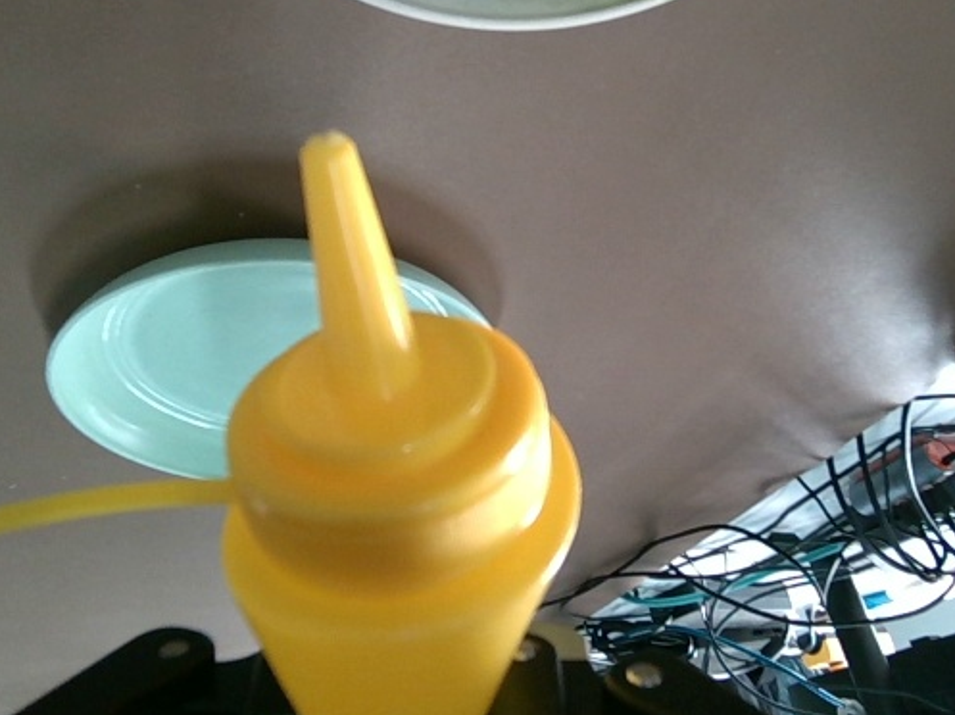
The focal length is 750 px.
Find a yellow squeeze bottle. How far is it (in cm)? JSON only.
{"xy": [402, 521], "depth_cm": 8.6}
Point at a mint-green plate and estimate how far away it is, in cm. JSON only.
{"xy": [150, 368], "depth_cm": 34.3}
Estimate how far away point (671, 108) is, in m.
0.273
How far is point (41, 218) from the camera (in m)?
0.268
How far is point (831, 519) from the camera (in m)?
0.745
